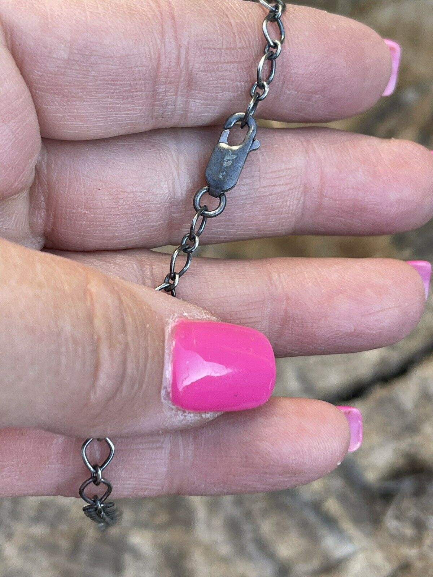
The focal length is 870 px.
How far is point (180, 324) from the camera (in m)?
0.102
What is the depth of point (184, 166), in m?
0.125
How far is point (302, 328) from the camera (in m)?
0.124
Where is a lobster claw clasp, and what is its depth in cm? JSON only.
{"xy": [230, 157], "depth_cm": 11.8}
